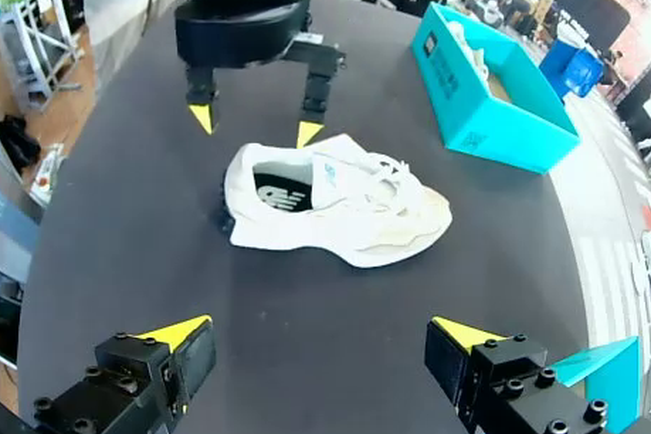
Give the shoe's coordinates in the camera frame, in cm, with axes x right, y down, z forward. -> 1.8, -1.6, 29.9
